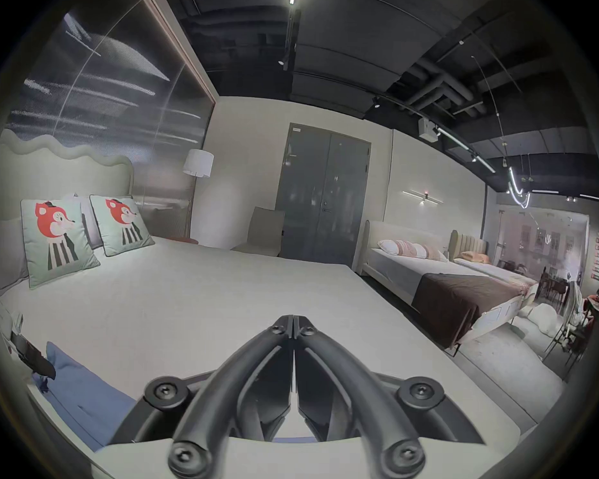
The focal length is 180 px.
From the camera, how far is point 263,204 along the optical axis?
2763mm

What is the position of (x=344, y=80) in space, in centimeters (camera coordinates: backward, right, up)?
(-180.6, 60.9, 215.4)

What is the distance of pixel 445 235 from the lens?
3.25 m

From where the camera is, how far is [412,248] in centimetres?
254.4

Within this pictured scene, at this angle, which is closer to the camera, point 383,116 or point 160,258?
point 160,258

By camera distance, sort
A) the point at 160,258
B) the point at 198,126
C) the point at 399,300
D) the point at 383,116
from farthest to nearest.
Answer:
the point at 383,116
the point at 198,126
the point at 399,300
the point at 160,258

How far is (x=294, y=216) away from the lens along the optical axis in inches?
112.70

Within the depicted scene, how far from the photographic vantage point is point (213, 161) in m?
2.55

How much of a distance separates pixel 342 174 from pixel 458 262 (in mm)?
3146

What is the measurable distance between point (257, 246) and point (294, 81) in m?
2.42

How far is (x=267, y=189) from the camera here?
274.0cm

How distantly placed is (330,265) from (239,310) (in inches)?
34.94

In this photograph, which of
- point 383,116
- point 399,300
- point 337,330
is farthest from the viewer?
point 383,116

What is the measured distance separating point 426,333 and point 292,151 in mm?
2968

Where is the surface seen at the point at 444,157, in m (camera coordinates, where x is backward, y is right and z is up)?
(-2.993, 3.299, 1.858)

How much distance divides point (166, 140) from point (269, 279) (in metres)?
2.07

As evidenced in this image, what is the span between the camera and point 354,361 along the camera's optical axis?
6.4 centimetres

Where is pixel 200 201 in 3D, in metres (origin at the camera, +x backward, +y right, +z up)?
(-2.597, -1.574, 0.600)

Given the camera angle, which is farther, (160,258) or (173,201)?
(173,201)

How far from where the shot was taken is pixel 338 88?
202.5 cm

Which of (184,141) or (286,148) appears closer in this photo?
(184,141)

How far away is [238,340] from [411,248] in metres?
2.88

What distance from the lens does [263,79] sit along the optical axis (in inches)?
94.16
